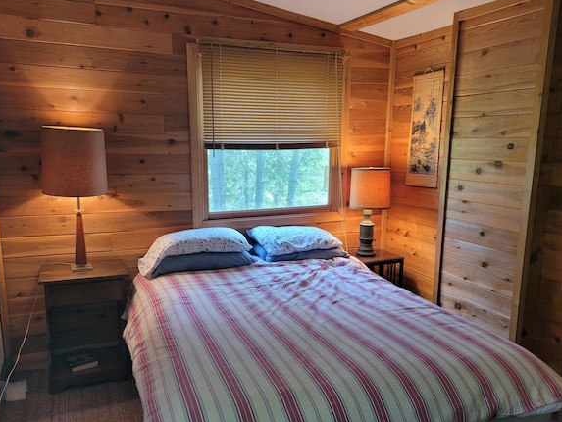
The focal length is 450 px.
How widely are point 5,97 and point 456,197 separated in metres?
2.80

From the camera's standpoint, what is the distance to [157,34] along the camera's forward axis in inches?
114

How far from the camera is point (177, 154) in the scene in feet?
9.95

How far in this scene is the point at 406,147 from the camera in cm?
347

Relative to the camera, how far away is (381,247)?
12.4 feet

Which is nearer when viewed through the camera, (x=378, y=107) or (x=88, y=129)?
(x=88, y=129)

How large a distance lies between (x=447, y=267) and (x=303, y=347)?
1.58 metres

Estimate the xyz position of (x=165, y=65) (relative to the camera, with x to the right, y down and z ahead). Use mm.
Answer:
(-752, -945, 2933)

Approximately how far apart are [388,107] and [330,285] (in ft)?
5.67

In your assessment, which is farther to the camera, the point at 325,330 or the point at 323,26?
the point at 323,26

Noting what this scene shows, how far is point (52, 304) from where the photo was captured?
252 centimetres

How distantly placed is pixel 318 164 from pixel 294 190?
0.94ft

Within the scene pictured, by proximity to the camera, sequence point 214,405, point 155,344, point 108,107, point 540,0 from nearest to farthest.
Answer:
point 214,405 → point 155,344 → point 540,0 → point 108,107

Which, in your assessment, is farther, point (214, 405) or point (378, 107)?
point (378, 107)

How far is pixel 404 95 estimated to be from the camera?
3.47 m

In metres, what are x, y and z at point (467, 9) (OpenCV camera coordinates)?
(1.11, -1.20, 2.72)

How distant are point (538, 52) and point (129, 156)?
2411 millimetres

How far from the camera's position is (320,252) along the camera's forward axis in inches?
121

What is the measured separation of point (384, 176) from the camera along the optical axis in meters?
3.31

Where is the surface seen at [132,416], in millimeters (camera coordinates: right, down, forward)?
(-794, 1102, 2382)

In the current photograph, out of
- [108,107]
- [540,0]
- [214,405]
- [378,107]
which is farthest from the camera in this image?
[378,107]

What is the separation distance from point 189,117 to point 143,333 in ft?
5.05

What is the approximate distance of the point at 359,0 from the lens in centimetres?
279
